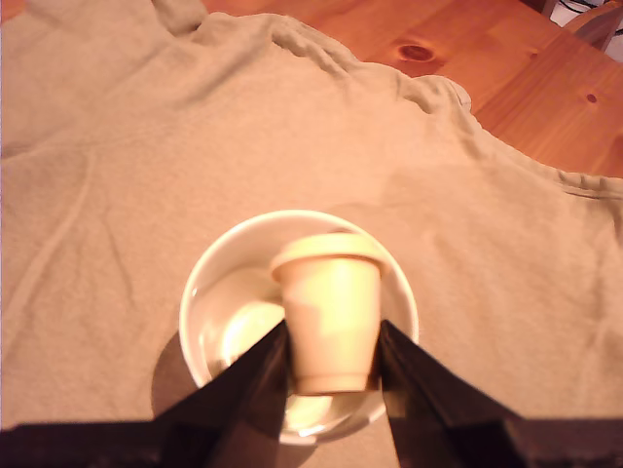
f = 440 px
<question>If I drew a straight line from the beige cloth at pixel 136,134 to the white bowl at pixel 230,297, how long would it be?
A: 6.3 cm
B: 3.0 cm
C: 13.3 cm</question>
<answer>C</answer>
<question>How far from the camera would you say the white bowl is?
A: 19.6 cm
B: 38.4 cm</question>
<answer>A</answer>
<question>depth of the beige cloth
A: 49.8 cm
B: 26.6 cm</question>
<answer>B</answer>
